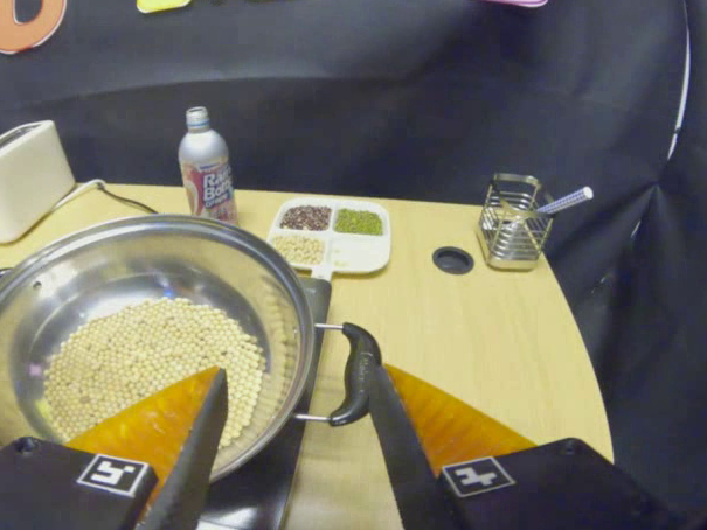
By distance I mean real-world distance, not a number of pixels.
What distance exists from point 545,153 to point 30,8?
1.133 meters

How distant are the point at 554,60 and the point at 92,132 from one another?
0.923 metres

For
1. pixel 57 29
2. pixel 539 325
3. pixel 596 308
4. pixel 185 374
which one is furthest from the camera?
pixel 596 308

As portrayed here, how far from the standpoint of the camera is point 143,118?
58.9 centimetres

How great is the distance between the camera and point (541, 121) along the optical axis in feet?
1.902

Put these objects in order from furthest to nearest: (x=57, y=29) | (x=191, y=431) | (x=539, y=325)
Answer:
(x=57, y=29), (x=539, y=325), (x=191, y=431)

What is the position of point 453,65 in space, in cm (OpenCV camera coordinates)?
(18.2, -36.6, 53.0)

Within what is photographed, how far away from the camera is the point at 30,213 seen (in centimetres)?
45.0

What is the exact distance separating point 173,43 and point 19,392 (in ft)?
2.165

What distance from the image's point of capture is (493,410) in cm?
30.1

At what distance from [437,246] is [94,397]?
432 millimetres

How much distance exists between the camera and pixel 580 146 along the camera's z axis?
600 millimetres

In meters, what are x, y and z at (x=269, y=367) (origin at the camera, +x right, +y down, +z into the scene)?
(-0.058, 0.084, 0.255)

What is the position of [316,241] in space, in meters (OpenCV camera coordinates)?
(-0.047, -0.035, 0.480)

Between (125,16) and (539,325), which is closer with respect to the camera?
(539,325)

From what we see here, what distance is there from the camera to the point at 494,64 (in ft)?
1.710

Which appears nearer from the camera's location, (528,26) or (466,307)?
(466,307)

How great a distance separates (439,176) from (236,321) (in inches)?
20.21

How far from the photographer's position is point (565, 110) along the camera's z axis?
1.832 ft

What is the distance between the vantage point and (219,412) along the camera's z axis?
0.120 metres

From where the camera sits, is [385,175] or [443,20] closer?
[443,20]

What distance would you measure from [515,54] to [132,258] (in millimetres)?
661

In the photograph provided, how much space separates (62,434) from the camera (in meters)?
0.183
